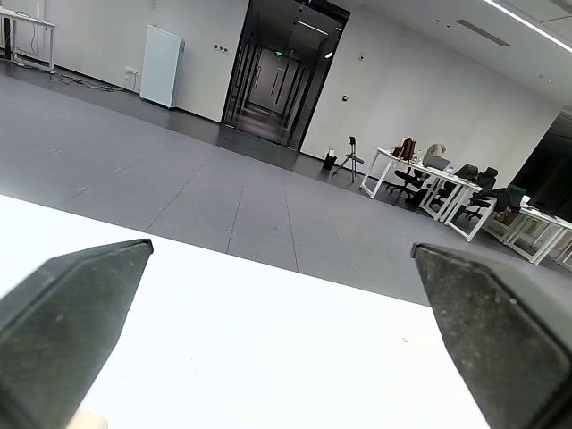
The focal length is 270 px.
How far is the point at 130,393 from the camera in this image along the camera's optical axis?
0.22m

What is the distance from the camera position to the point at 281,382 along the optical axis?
10.77 inches

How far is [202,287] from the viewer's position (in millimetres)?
354

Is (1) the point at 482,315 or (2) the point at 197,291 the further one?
(2) the point at 197,291

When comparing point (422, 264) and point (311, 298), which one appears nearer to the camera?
point (422, 264)

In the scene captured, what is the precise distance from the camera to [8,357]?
4.6 centimetres

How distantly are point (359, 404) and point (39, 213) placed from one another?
1.560 ft

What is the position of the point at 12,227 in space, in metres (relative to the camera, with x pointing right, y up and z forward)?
(-0.337, 0.003, 0.334)

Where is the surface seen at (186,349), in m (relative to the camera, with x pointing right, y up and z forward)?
(-0.097, -0.119, 0.270)

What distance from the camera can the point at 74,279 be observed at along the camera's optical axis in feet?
0.21

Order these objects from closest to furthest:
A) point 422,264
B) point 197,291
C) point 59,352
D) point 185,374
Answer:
point 59,352 → point 422,264 → point 185,374 → point 197,291

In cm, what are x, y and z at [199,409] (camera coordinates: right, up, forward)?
(-7.0, -15.0, 22.6)

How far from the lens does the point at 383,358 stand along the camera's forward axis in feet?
1.16

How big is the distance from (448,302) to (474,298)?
0.035ft

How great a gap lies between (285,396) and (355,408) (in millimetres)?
76

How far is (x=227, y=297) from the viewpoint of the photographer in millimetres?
354

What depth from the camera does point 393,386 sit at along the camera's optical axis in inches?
12.63

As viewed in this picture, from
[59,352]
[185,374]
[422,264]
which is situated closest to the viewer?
[59,352]

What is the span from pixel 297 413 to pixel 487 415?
0.746ft

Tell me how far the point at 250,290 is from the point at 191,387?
0.15 meters

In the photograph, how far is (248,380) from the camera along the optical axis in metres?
0.26

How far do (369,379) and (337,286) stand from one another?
0.528ft

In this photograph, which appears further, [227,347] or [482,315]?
[227,347]
